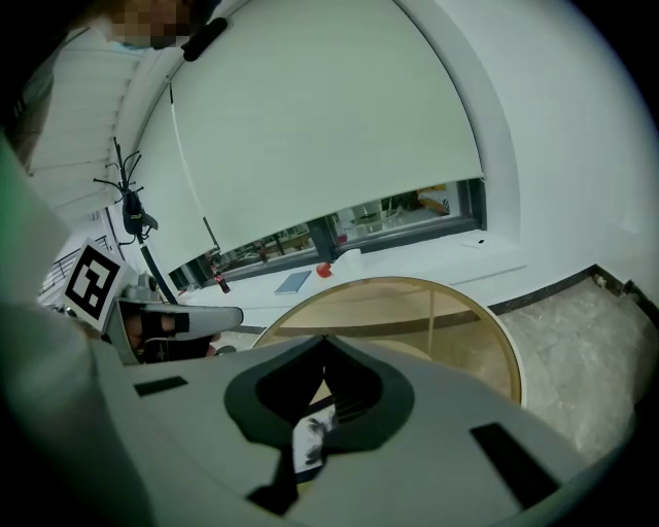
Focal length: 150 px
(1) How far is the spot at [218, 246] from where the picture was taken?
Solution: 41.8 inches
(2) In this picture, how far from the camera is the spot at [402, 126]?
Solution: 19.6 inches
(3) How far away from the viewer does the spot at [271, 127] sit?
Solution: 24.2 inches
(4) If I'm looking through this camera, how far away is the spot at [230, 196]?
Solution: 33.2 inches
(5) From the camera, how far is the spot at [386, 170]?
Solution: 23.6 inches
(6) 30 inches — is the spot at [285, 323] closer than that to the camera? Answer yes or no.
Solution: Yes
